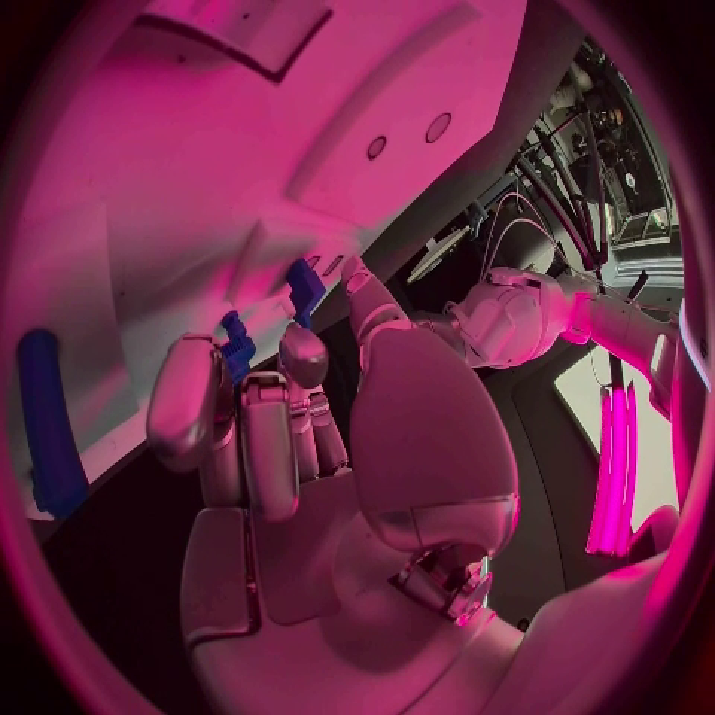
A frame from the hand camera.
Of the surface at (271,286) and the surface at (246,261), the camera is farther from the surface at (271,286).
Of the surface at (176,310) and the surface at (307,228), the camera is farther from the surface at (307,228).
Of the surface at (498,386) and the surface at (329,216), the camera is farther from the surface at (498,386).
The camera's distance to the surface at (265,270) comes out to 10.7 cm.
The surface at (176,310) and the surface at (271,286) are 6.4 cm apart.
